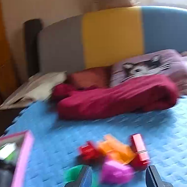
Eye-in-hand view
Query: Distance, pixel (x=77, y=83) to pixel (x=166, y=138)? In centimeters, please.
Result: 44.9 centimeters
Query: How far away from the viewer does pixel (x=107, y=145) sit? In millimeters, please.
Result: 251 millimeters
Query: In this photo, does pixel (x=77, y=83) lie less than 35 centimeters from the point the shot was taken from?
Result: no
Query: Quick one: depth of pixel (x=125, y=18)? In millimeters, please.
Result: 863 millimeters
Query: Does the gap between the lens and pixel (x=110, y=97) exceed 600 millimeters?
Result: no
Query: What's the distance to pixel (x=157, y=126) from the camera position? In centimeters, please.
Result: 30.3 centimeters
